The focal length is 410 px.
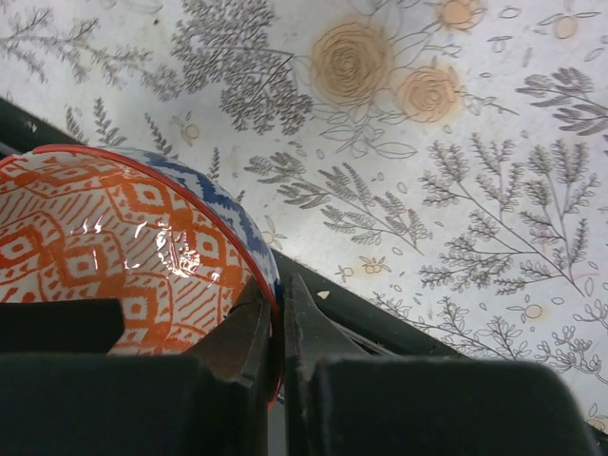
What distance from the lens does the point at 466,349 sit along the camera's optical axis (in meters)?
0.254

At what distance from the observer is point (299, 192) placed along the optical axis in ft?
0.757

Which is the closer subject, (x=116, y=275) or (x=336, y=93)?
(x=116, y=275)

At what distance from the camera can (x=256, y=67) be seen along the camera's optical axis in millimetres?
211

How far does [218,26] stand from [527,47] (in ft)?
0.489

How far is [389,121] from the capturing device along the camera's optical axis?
0.214 metres

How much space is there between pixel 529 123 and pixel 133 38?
8.15 inches

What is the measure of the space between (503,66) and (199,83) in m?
0.152

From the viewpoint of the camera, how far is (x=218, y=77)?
0.214m

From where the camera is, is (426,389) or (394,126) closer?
(426,389)

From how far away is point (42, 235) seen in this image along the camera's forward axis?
0.489 feet

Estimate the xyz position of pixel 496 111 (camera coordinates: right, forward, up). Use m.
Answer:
(0.095, 0.208, 0.058)

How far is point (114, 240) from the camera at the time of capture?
16.6 centimetres

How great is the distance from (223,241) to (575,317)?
0.681ft

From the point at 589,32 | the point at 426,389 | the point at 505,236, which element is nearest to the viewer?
the point at 426,389

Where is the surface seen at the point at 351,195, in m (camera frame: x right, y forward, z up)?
(0.026, 0.229, 0.018)

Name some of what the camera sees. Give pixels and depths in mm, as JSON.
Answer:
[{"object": "orange-red bowl", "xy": [111, 247], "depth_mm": 167}]

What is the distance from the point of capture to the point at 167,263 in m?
0.174
